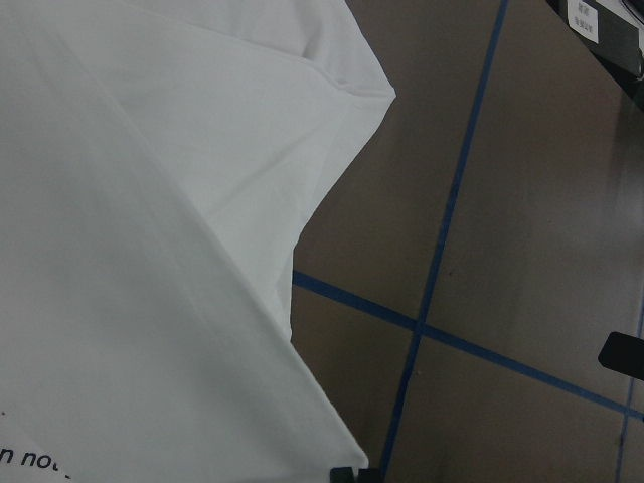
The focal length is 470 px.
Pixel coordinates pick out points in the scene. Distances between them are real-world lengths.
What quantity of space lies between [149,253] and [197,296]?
0.101 ft

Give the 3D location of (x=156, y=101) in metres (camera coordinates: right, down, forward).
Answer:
(-0.101, -0.087, 0.286)

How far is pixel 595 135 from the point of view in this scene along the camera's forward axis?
1.915ft

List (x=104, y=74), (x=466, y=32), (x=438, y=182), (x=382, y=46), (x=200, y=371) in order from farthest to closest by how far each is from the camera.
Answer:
1. (x=466, y=32)
2. (x=438, y=182)
3. (x=382, y=46)
4. (x=104, y=74)
5. (x=200, y=371)

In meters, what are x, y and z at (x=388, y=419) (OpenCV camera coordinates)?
(0.054, 0.143, 0.383)

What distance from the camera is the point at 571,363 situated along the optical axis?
53.6cm

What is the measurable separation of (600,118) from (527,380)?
349 millimetres

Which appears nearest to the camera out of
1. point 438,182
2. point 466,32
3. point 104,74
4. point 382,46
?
point 104,74

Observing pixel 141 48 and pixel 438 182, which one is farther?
pixel 438 182

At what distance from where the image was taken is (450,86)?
438 millimetres

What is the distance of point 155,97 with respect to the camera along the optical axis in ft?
0.937

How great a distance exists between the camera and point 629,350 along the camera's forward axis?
270 millimetres

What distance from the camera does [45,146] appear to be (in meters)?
0.216

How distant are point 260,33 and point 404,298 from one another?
0.769ft

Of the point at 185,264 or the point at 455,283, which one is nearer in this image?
the point at 185,264

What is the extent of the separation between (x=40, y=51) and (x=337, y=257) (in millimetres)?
225

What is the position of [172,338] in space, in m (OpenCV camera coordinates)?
(-0.068, 0.043, 0.213)

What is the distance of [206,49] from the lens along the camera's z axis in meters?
0.305

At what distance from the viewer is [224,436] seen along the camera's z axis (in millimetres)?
203

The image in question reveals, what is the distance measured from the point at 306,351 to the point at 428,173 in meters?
0.193

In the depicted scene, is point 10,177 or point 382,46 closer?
point 10,177

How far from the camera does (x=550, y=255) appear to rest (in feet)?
1.708

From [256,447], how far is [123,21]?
0.249 m
